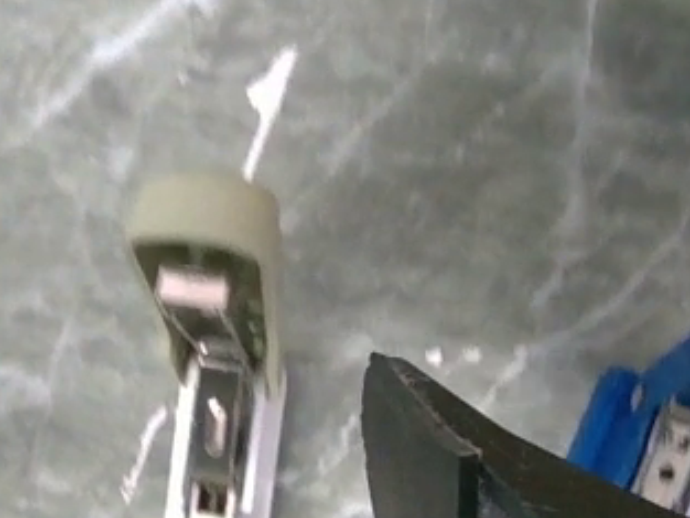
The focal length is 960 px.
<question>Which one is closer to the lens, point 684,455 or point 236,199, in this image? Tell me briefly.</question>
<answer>Should be point 236,199.</answer>
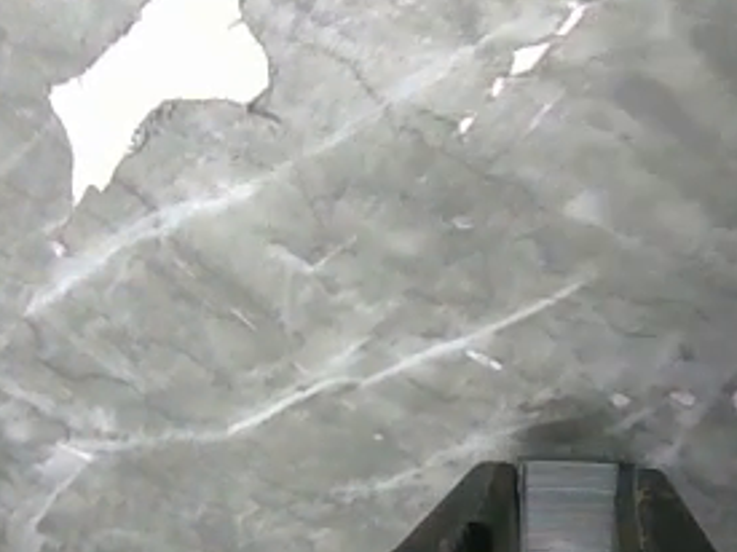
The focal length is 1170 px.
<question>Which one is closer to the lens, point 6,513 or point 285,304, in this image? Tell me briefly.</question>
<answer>Should be point 285,304.</answer>
